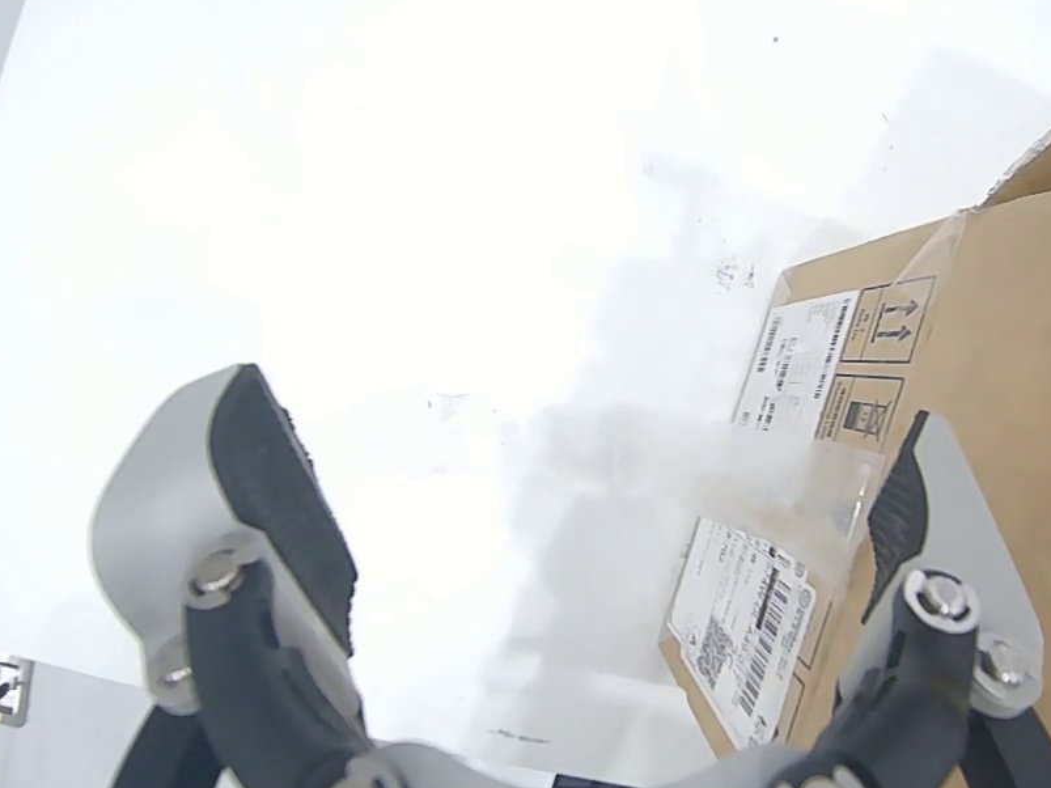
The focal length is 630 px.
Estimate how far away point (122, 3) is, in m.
0.308
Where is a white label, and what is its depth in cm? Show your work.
Position in the image: (741, 605)
Edges: (712, 705), (762, 542)
Size in pixels = √((762 − 712)² + (705 − 542)²) = 170 px
Actual size ≈ 7.7 cm
Depth = focal length × actual size / size in pixels = 630 × 7.7 / 170 = 28.5 cm
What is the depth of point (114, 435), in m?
0.325
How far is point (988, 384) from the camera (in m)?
0.180
